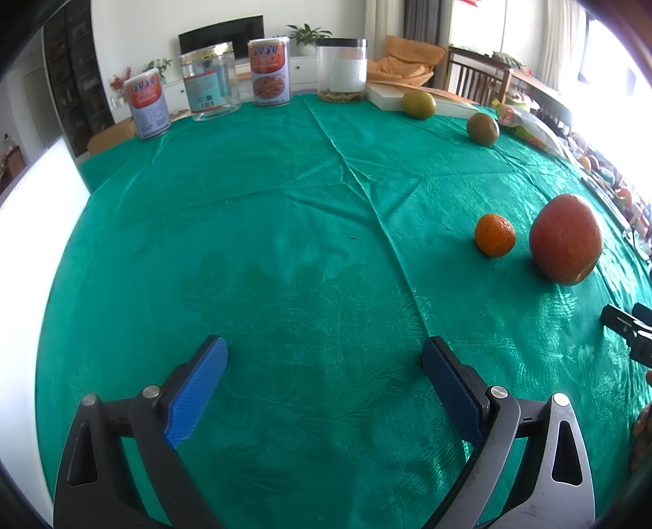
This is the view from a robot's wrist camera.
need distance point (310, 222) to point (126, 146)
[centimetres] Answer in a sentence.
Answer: Taking depth into account, point (310, 222) and point (126, 146) are 41.3 cm apart.
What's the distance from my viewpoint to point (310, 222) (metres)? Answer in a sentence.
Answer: Seen from the camera, point (310, 222) lies at a depth of 0.166 m.
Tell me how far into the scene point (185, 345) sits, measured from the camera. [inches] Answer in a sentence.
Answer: In this image, the depth of point (185, 345) is roughly 4.5 in.
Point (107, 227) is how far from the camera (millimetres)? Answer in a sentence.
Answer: Point (107, 227) sits 173 mm from the camera.
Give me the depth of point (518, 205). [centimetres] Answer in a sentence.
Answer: Point (518, 205) has a depth from the camera of 18.8 cm.
